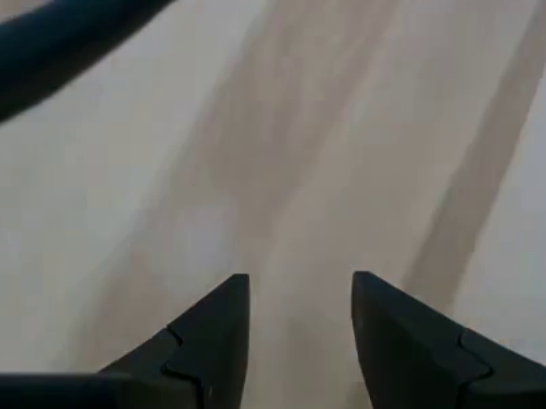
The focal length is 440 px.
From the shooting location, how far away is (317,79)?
0.17 metres

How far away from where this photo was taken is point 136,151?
0.17 m

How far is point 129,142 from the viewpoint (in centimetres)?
16.7

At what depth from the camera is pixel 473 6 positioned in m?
0.17

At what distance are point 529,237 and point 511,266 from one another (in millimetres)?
11

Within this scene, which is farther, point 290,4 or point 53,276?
point 290,4

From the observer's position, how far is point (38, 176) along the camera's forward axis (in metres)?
0.17

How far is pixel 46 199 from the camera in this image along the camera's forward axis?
16.4 centimetres

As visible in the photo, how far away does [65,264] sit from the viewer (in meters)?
0.16

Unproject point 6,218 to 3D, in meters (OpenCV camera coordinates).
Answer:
(-0.102, 0.005, 0.163)

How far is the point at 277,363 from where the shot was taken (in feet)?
0.46

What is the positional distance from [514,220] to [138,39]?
0.16 m

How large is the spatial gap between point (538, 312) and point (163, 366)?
124 mm

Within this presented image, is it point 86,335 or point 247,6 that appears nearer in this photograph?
point 86,335

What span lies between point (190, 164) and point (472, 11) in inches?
4.72

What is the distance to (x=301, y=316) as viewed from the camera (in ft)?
0.47

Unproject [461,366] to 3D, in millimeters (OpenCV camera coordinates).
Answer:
(27, 23, 62)

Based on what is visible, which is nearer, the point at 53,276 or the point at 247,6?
the point at 53,276

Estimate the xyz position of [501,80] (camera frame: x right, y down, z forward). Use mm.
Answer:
(81, -44, 159)

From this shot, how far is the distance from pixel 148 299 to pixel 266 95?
86mm

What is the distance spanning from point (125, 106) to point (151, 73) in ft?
0.05
